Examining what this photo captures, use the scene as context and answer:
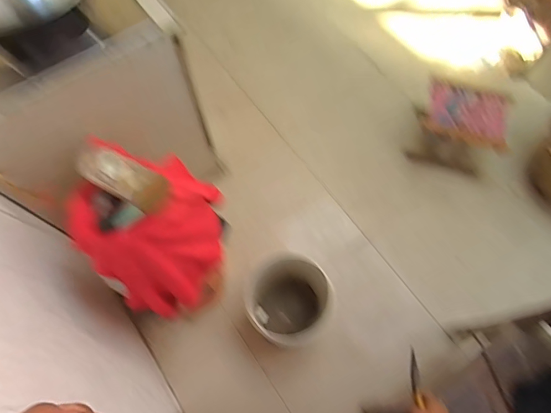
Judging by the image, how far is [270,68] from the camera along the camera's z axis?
79.71 inches

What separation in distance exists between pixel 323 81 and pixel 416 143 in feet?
1.903

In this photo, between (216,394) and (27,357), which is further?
(216,394)

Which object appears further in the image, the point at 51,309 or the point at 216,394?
the point at 216,394

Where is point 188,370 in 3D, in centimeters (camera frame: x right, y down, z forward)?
(-30.4, 57.5, 133.5)

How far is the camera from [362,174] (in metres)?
1.679

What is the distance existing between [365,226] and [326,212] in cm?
16.8

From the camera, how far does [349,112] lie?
1.858 meters

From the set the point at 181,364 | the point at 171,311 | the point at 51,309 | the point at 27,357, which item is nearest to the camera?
the point at 27,357

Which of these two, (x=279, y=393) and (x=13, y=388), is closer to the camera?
(x=13, y=388)

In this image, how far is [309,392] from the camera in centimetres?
131.8

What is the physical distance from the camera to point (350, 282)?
1.459m

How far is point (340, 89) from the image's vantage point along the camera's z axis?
1913 millimetres

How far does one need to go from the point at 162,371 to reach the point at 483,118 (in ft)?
5.155

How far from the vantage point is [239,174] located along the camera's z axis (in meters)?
1.602

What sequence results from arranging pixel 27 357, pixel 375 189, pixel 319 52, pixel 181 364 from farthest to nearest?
1. pixel 319 52
2. pixel 375 189
3. pixel 181 364
4. pixel 27 357

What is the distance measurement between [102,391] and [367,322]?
2.984 feet

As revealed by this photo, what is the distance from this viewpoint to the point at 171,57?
3.250ft

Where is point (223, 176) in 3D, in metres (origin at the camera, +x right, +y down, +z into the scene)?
(-0.216, -0.127, 1.595)

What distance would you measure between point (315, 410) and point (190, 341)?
499mm

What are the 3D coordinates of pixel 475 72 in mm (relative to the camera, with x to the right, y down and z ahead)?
(1016, -679, 1908)

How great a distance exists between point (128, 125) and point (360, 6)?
145.2cm

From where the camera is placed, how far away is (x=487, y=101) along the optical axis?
5.102 ft
